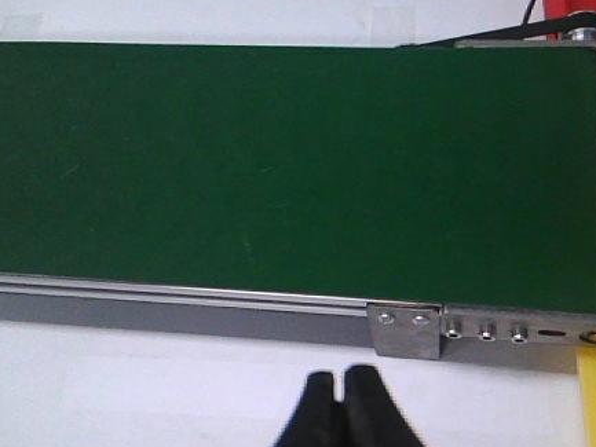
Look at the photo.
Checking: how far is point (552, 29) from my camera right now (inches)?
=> Roughly 14.4 inches from the viewpoint.
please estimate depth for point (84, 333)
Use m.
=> 0.404 metres or so.
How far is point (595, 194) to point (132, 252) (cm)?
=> 22.4 centimetres
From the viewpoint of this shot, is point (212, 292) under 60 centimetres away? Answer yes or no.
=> Yes.
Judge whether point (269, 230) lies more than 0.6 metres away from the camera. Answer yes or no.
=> No.
